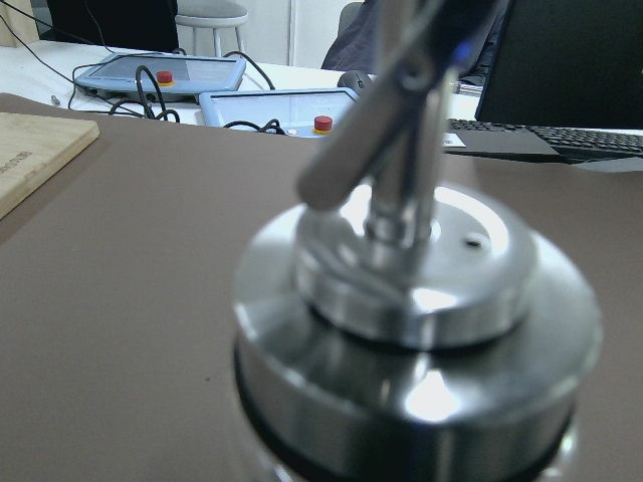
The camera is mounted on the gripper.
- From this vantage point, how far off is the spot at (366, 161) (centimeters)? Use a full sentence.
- The distance between the lens and the spot at (366, 161) is 10 centimetres.
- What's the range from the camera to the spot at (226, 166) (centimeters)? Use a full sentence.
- By my estimate, the spot at (226, 166) is 46 centimetres from the camera.
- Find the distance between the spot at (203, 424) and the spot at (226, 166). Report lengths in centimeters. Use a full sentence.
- The spot at (203, 424) and the spot at (226, 166) are 28 centimetres apart.
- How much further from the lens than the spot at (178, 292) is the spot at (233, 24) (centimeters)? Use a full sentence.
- Depth-wise, the spot at (233, 24) exceeds the spot at (178, 292) by 169 centimetres.
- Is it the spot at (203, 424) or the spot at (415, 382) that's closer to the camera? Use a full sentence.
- When the spot at (203, 424) and the spot at (415, 382) are compared by distance to the camera, the closer is the spot at (415, 382).
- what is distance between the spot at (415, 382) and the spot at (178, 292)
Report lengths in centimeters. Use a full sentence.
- The distance of the spot at (415, 382) from the spot at (178, 292) is about 23 centimetres.
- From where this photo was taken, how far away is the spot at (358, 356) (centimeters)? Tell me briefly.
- The scene depth at the spot at (358, 356) is 11 centimetres.
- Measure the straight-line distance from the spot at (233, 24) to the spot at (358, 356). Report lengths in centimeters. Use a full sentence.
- Measured in 3D, the distance from the spot at (233, 24) to the spot at (358, 356) is 214 centimetres.
